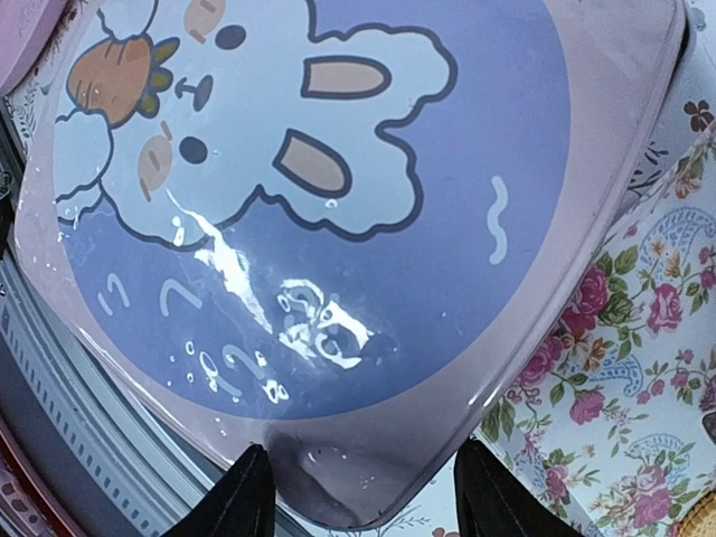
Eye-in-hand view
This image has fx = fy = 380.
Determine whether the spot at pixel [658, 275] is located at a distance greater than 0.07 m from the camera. yes
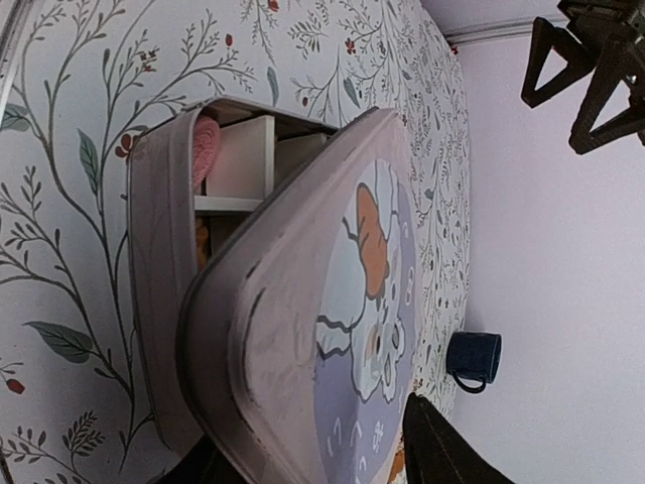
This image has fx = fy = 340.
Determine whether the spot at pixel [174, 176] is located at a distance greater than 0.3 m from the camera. no
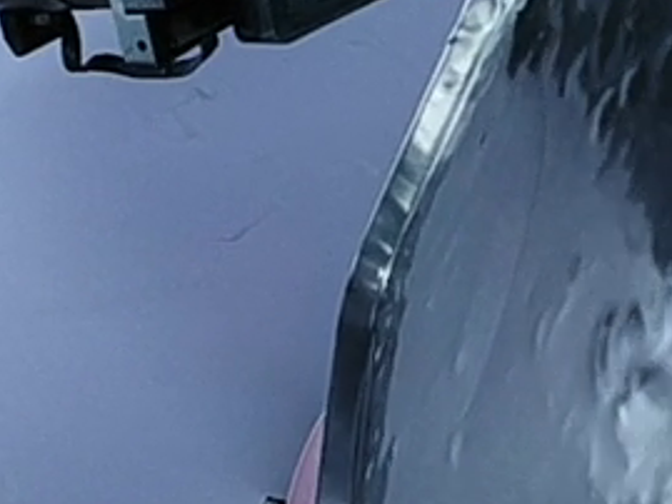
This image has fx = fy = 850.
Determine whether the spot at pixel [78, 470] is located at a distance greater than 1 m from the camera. no
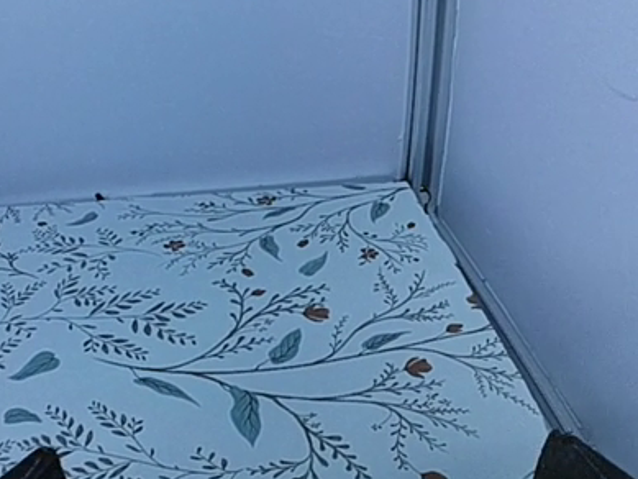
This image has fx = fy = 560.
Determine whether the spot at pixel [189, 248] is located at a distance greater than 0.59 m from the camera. no
